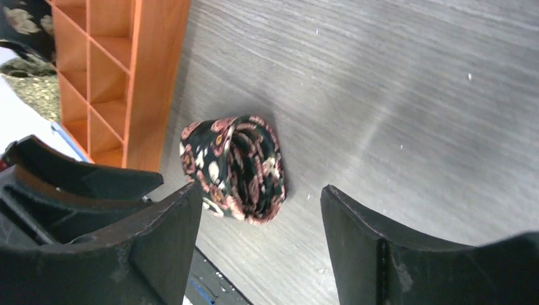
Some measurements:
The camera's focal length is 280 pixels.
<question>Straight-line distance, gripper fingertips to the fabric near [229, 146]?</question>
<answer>about 0.060 meters</answer>
